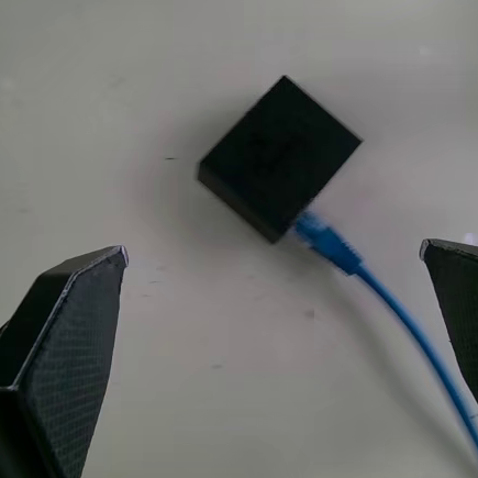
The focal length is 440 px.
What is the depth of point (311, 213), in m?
0.188
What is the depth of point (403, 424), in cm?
17.2
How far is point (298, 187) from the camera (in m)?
0.176
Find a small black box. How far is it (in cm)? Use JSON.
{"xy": [271, 164], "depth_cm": 17.7}
